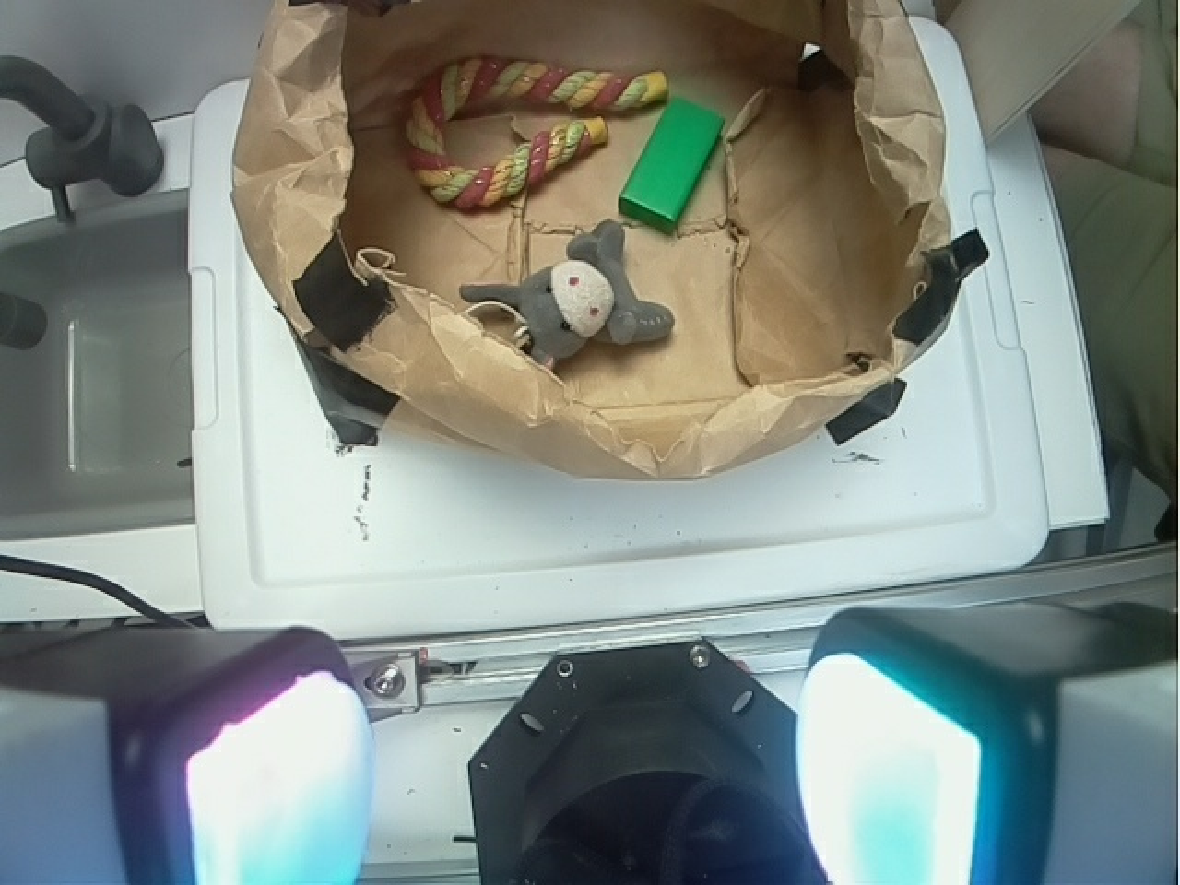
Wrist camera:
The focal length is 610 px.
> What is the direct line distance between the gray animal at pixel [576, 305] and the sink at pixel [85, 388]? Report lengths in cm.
28.4
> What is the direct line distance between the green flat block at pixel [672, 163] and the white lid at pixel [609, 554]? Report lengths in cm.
18.7
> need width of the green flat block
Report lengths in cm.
3.0
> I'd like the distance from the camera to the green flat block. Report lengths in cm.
28.5
